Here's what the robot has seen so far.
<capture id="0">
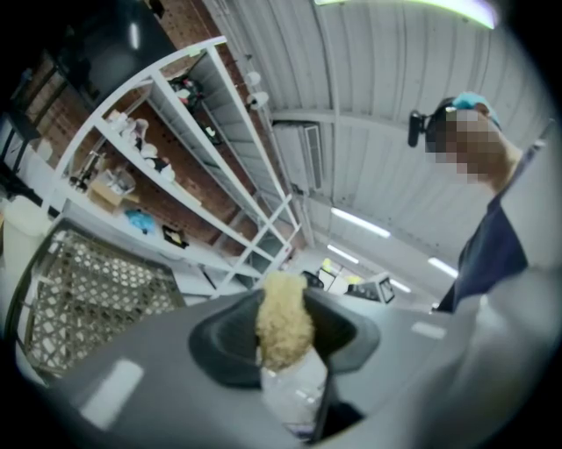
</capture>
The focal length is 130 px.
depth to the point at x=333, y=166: 1.81 metres
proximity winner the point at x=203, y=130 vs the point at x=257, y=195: The point at x=203, y=130
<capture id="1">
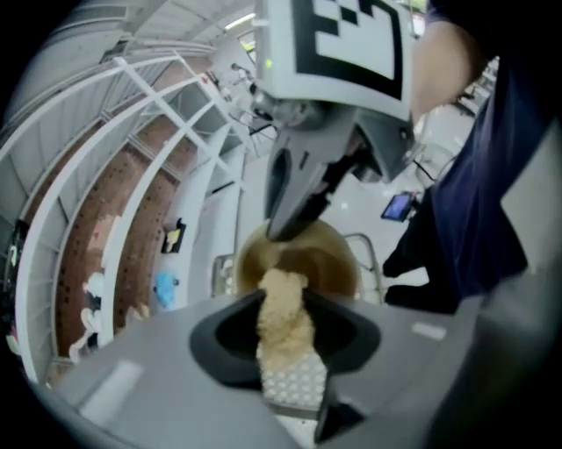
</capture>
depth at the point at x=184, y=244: 0.73 metres
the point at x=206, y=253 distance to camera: 1.18 metres
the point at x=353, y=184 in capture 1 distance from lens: 1.07 metres
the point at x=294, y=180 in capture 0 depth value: 2.44 metres
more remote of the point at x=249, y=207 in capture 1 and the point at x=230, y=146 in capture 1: The point at x=230, y=146 in capture 1
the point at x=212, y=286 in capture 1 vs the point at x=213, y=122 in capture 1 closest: The point at x=212, y=286 in capture 1
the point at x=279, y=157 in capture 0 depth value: 1.99 metres
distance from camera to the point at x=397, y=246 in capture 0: 2.29 metres
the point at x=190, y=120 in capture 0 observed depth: 0.59 metres
